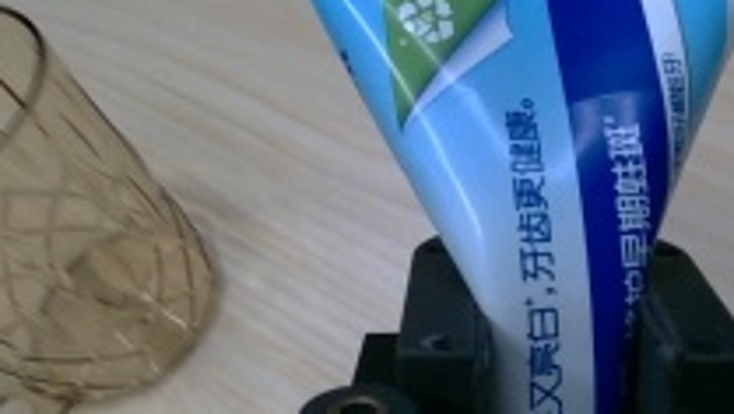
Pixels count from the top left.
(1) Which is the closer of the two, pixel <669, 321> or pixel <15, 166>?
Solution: Pixel <669, 321>
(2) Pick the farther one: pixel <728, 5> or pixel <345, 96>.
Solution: Pixel <345, 96>
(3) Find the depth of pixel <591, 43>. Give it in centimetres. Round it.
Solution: Around 8 cm
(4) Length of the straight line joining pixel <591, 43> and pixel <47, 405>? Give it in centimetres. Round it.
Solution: Around 23 cm
